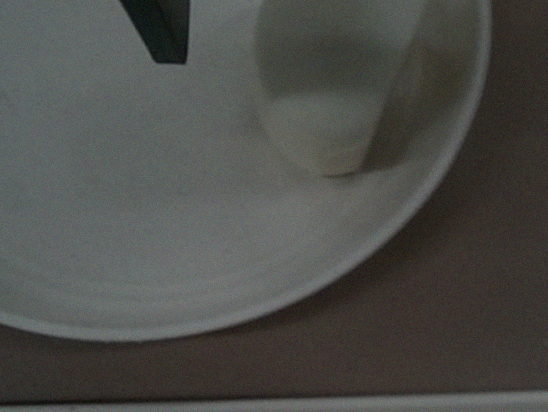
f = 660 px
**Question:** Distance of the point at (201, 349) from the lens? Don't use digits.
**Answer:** nineteen centimetres

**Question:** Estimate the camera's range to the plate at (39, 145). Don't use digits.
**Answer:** twenty-one centimetres

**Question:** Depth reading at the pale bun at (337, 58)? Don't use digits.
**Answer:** twenty centimetres

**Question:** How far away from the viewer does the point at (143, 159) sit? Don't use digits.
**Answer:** twenty-one centimetres

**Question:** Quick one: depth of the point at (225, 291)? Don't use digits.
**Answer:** nineteen centimetres

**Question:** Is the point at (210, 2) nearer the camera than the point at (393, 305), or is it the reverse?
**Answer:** the point at (393, 305)

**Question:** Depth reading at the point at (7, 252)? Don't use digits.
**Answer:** twenty centimetres

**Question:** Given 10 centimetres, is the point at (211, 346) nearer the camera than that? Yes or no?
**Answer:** no

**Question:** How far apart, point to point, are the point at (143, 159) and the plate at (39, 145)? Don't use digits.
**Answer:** three centimetres

